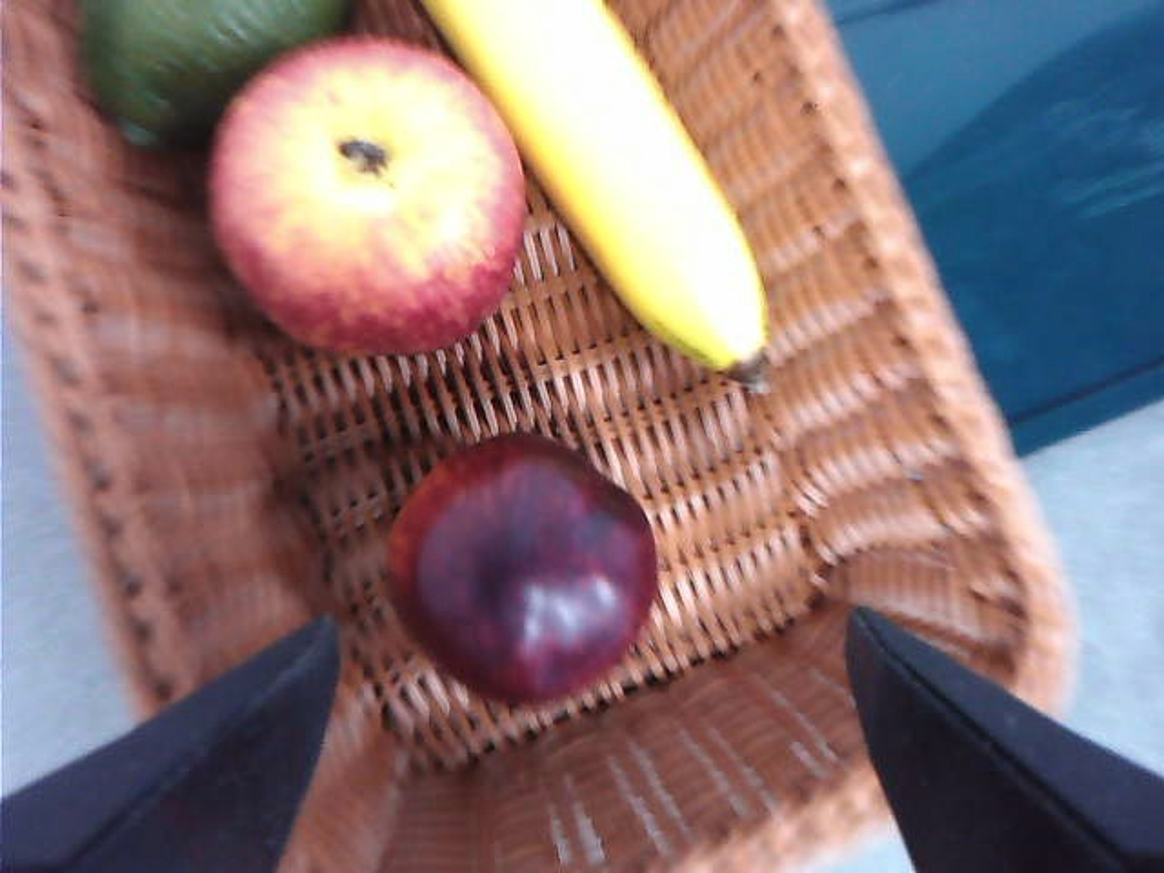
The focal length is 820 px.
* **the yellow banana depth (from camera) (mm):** 209
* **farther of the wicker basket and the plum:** wicker basket
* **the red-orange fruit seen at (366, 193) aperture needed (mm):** 68
